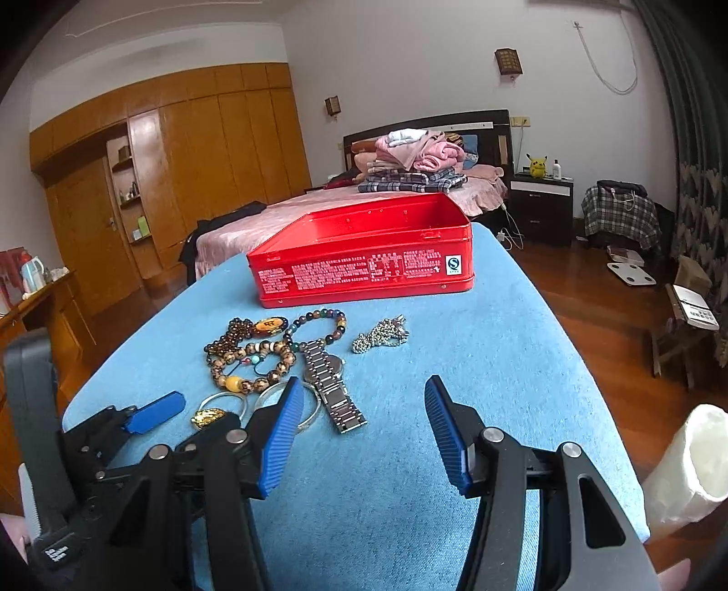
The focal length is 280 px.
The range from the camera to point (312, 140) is 330 cm.
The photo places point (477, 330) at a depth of 22 cm.
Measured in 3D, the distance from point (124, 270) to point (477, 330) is 381 cm.
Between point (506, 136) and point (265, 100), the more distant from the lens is point (265, 100).
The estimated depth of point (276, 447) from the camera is 8 cm.
